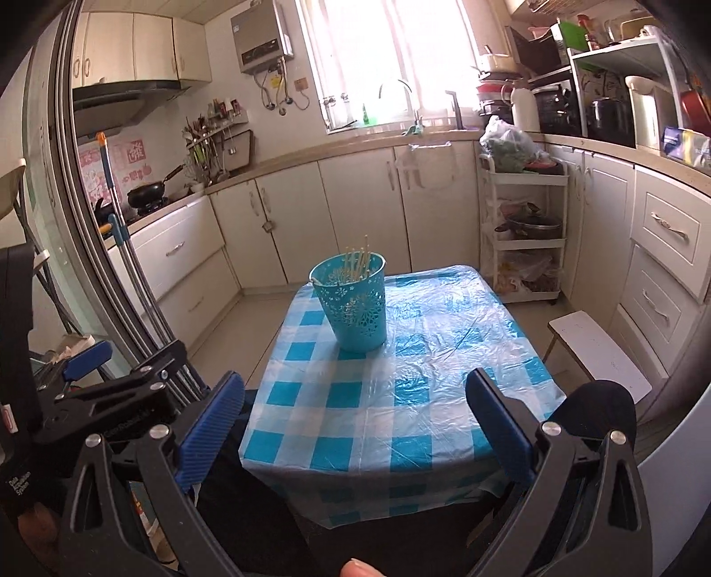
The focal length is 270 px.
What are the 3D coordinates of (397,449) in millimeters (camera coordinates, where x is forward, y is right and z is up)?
(325, 57, -205)

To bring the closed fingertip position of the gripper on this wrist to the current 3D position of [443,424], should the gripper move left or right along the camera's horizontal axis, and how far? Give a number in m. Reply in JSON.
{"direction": "right", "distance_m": 0.123}

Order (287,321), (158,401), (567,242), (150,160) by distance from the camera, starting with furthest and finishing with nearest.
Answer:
(150,160) > (567,242) > (287,321) > (158,401)

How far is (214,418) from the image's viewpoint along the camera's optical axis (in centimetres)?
8.6

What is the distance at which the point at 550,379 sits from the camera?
333mm

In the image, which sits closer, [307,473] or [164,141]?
[307,473]

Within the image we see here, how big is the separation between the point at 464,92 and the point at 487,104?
19.7cm

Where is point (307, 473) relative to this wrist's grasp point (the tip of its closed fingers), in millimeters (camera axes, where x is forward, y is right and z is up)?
(189, -67, -208)

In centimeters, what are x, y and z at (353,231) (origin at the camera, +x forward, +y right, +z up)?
(137.1, -1.1, 34.0)

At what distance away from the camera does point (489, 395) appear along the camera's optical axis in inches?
3.65

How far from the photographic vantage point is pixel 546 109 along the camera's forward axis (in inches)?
35.52

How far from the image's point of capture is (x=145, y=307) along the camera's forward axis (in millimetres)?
568

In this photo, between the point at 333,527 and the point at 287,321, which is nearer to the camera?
the point at 333,527

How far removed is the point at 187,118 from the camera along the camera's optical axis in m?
1.526

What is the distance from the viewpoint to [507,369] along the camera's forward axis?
387 mm

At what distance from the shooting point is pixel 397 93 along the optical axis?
139.5 cm

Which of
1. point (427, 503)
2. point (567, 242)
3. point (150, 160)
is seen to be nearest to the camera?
point (427, 503)

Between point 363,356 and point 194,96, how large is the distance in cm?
234.2

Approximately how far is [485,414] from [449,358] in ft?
1.238

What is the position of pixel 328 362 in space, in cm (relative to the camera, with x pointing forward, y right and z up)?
(50.9, -5.1, -12.4)

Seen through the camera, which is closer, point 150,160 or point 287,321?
point 287,321

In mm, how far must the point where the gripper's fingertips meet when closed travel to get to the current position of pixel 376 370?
354

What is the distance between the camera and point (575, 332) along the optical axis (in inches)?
23.48

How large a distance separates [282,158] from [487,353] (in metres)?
1.762

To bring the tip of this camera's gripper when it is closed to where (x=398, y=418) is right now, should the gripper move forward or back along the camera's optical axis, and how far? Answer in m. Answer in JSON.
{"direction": "forward", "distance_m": 0.242}

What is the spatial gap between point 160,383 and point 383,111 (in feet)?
6.199

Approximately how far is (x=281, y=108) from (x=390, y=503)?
82.44 inches
